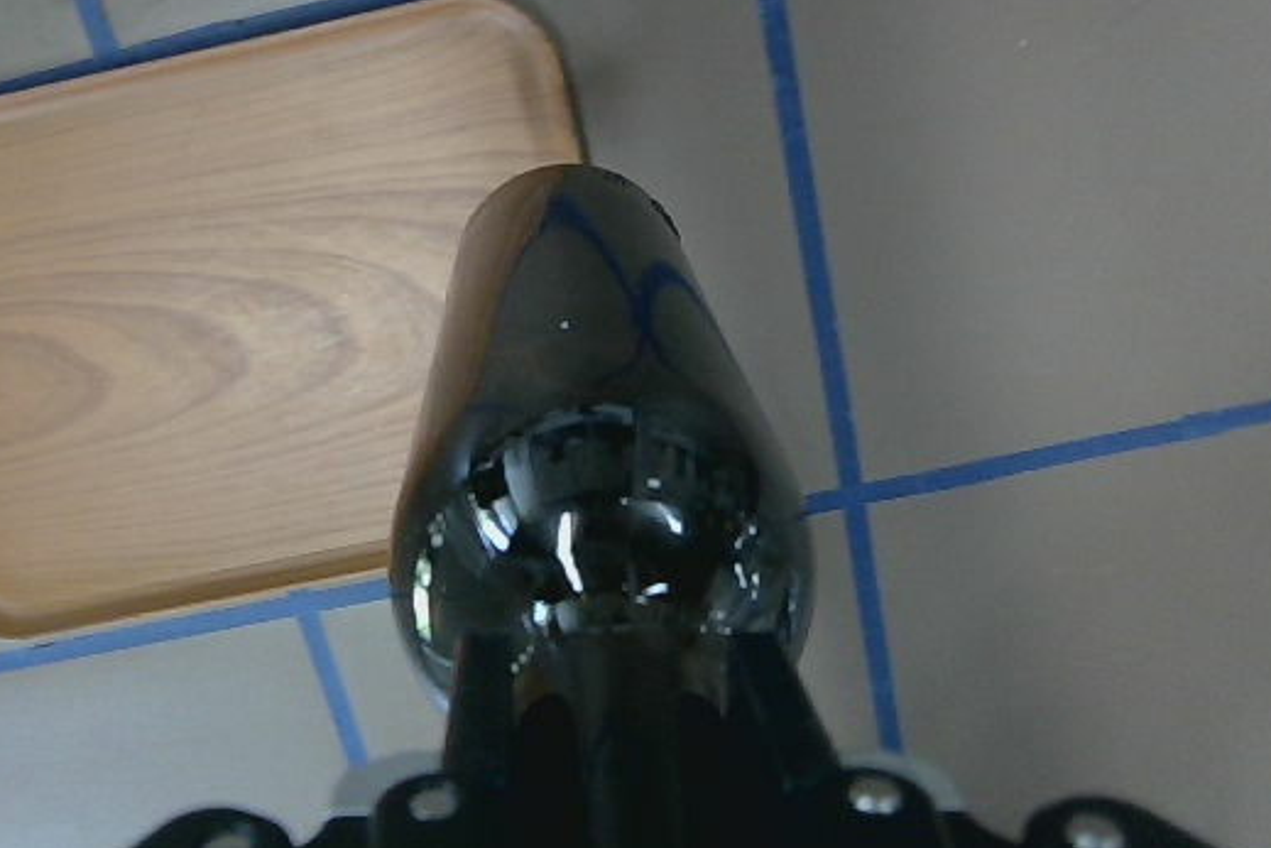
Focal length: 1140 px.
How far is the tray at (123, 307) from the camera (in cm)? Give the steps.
Actual size ≈ 22.8 cm
Edge pixels: (146, 65), (262, 592)
Size in pixels = √((262 − 146)² + (592 − 65)²) = 540 px
Distance from the camera = focal length × actual size ÷ size in pixels = 1140 × 22.8 ÷ 540 = 48.1 cm
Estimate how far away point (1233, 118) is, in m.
0.43
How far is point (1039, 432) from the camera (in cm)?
47.4
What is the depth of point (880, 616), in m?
0.50
